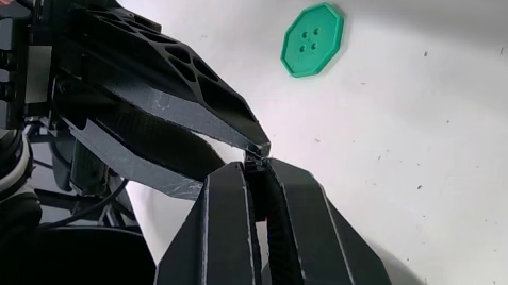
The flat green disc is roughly 1.8 in across.
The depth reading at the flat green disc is 10.0 in.
